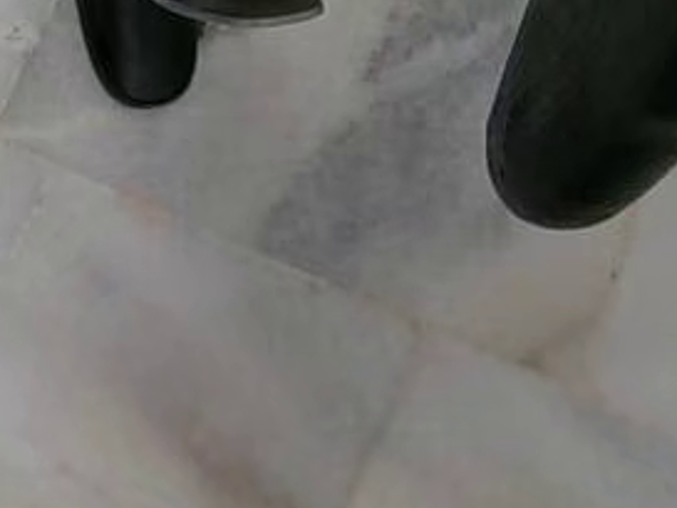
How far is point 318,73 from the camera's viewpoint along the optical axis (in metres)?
0.666

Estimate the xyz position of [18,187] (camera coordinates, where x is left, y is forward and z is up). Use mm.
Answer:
(202, 607, 43)

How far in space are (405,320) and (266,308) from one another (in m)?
0.097

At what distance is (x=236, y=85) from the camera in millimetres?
649

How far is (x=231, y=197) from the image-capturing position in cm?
64.9

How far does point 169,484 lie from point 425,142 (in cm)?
28.7

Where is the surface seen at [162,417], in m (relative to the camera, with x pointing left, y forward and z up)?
(0.115, 0.638, -0.107)

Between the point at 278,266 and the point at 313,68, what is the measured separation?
0.134 meters

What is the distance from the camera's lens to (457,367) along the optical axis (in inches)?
27.54

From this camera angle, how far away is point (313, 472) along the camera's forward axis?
0.670m

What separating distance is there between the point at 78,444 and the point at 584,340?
360mm

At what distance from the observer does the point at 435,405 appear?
0.695 m

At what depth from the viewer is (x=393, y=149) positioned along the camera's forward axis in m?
0.683

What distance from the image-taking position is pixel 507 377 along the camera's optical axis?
2.333 feet

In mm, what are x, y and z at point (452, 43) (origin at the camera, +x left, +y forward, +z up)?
(-75, 695, 143)

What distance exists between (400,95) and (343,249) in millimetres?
111

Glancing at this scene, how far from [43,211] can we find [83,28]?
119 millimetres

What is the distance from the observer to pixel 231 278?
65.0cm
